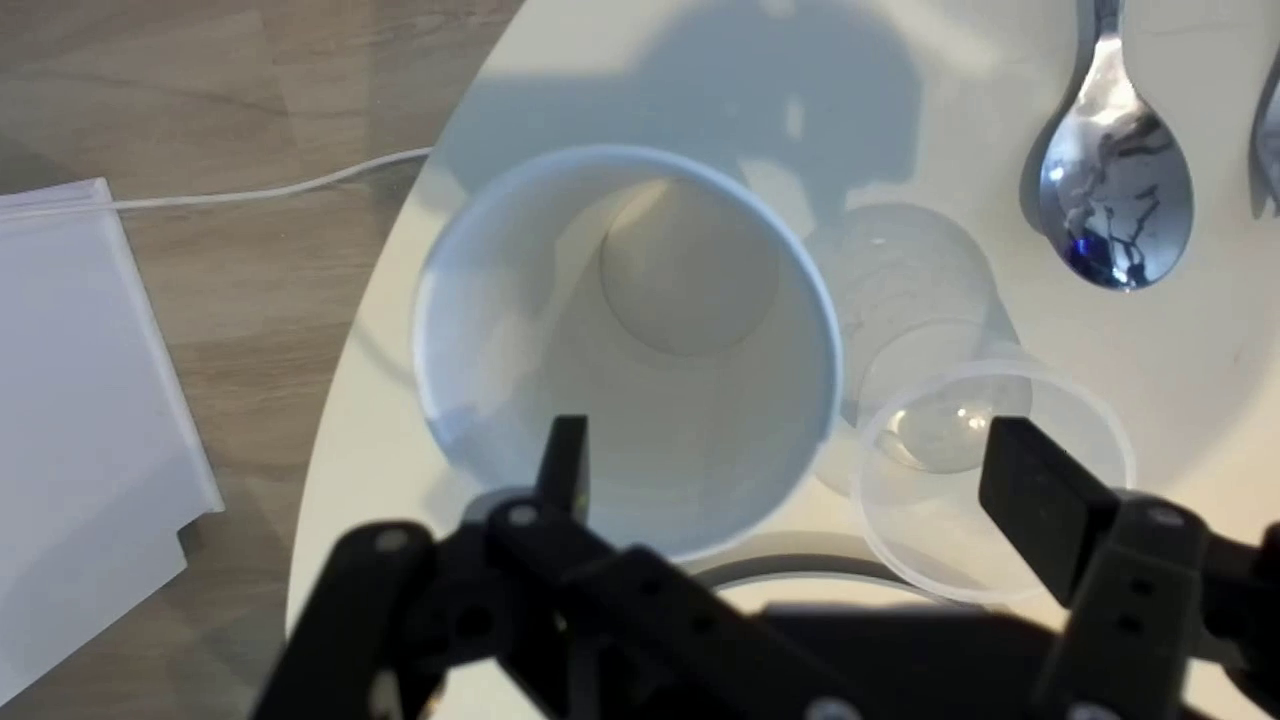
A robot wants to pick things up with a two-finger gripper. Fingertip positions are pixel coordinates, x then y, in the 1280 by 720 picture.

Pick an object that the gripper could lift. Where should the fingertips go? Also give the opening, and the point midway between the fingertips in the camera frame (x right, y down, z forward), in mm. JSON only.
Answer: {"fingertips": [[928, 610], [964, 551]], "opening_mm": 29, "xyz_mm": [112, 82, 274]}

